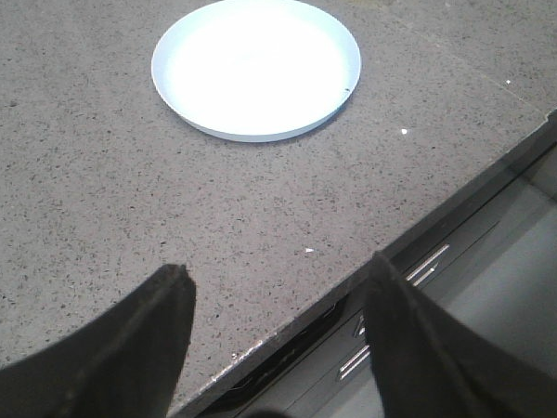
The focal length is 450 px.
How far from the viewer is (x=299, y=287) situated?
30.3 centimetres

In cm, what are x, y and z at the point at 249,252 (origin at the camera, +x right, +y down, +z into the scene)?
(-2.0, 3.0, 31.7)

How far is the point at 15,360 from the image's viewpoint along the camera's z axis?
27.9cm

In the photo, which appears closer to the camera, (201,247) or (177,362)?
(177,362)

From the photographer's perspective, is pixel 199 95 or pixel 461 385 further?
pixel 199 95

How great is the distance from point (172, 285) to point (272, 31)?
39.2cm

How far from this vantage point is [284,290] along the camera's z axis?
30.2cm

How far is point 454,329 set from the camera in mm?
86

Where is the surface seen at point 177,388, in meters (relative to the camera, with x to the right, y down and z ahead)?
(-0.058, 0.103, 0.267)

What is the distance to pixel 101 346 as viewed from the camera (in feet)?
0.257

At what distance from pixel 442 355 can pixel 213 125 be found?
12.76 inches

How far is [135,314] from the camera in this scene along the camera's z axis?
9.0 cm

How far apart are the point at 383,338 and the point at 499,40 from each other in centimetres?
42.8

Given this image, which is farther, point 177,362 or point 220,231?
point 220,231

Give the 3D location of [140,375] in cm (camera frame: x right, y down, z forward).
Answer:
(-2.6, 3.2, 8.9)

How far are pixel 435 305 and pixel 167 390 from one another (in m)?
0.062

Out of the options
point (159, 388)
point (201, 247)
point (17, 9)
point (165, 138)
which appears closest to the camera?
point (159, 388)

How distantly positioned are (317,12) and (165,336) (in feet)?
1.332

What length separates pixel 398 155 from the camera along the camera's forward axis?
363 millimetres

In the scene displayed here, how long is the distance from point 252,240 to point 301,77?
171 millimetres

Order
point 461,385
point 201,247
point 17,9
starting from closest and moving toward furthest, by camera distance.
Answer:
point 461,385 < point 201,247 < point 17,9

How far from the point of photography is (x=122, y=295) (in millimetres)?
301

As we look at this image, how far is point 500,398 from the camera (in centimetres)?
6.6
